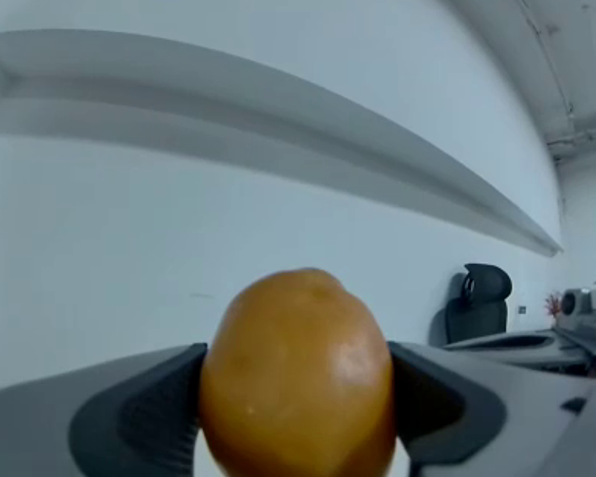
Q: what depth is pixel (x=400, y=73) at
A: Its depth is about 52.8 centimeters.
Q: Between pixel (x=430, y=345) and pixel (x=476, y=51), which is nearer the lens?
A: That's pixel (x=430, y=345).
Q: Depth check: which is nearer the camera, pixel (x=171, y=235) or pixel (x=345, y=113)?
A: Pixel (x=171, y=235) is closer to the camera.
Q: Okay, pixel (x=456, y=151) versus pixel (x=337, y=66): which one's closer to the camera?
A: Pixel (x=337, y=66) sits closer.
